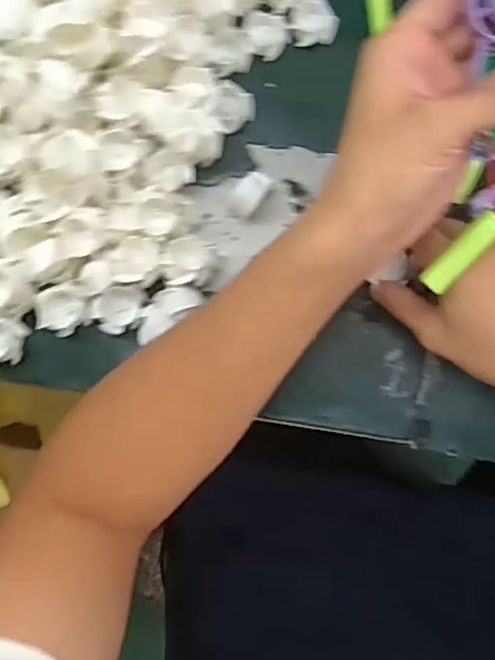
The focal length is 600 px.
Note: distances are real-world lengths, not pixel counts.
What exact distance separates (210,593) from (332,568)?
110 millimetres

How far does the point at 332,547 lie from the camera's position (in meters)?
0.568

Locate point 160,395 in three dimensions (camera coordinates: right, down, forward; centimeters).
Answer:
(-4.3, 3.2, 33.1)

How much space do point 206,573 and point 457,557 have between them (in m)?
0.223

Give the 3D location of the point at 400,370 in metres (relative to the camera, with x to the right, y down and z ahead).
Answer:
(0.102, 0.025, 0.389)

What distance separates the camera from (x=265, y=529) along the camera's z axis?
1.902 feet

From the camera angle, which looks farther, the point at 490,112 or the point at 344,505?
the point at 344,505

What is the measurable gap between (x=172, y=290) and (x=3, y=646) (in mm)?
192

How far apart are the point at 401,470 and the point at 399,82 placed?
15.76 inches

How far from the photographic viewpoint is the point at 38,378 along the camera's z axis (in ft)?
1.359

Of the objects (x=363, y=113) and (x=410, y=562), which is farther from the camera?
(x=410, y=562)

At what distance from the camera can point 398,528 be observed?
1.826ft

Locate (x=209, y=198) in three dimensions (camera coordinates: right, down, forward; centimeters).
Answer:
(-2.4, -9.3, 41.2)

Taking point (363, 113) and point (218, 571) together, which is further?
point (218, 571)

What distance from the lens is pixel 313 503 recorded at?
1.894 ft

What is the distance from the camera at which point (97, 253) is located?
38.0cm

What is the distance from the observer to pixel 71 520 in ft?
1.131

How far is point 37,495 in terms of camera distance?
0.354 m

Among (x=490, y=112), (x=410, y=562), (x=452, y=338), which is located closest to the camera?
(x=490, y=112)

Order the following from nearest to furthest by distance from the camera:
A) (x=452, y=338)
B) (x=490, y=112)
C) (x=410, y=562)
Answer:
(x=490, y=112), (x=452, y=338), (x=410, y=562)

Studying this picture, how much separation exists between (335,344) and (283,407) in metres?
0.053

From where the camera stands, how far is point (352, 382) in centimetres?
39.5

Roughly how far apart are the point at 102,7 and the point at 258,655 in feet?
1.708
